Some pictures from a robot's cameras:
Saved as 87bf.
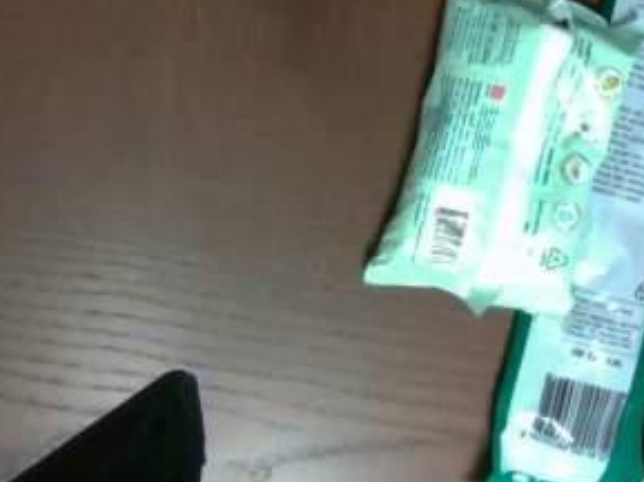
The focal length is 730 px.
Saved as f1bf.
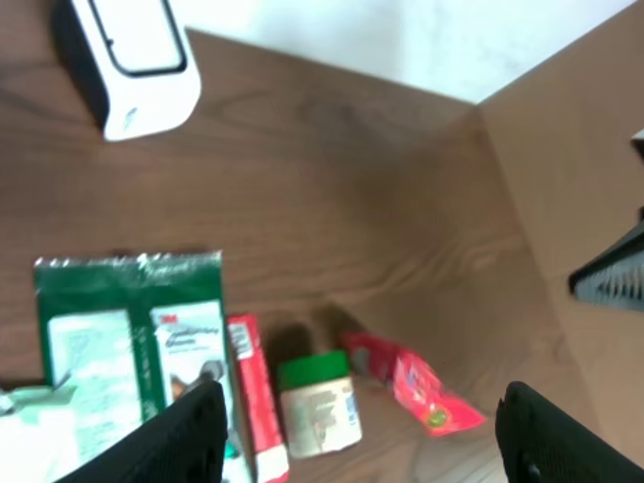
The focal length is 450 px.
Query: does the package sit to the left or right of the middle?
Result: left
